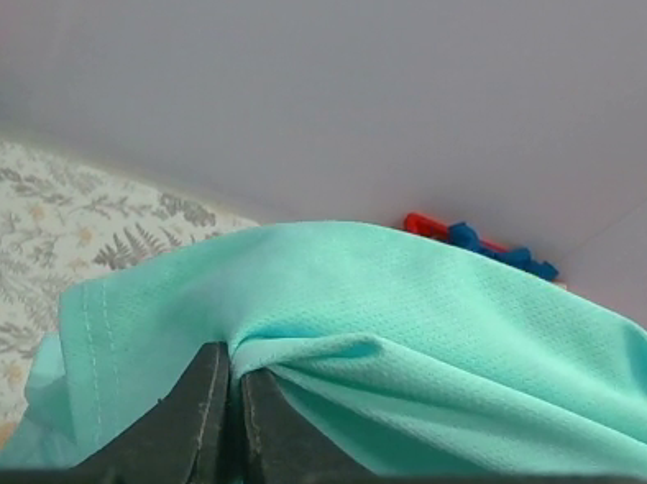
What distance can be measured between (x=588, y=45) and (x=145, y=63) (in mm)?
501

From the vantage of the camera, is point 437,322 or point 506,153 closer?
point 437,322

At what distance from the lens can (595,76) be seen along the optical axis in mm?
819

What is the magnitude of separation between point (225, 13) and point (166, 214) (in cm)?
25.0

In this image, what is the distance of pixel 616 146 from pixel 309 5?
1.544 feet

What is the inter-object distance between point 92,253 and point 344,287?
59.8 centimetres

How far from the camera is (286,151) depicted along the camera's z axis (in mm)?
836

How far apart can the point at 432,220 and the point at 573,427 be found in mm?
833

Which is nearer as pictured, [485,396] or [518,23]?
[485,396]

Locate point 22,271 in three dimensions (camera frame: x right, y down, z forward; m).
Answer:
(-0.308, 0.029, 0.625)

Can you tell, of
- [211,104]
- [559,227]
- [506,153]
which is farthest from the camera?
[559,227]

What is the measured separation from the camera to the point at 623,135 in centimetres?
89.8

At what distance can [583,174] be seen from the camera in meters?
0.944

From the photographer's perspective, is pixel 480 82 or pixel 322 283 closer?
pixel 322 283

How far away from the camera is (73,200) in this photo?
721 millimetres

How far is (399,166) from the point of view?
0.886m

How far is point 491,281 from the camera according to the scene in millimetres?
169

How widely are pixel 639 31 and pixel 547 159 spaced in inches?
7.47

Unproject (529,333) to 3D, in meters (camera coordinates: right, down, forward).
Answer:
(0.051, 0.023, 0.166)

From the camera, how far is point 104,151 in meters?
0.785

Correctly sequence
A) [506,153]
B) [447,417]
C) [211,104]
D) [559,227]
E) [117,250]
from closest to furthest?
1. [447,417]
2. [117,250]
3. [211,104]
4. [506,153]
5. [559,227]

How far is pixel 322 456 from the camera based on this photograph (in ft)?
0.271

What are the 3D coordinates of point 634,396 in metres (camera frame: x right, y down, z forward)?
(0.078, 0.039, 0.172)
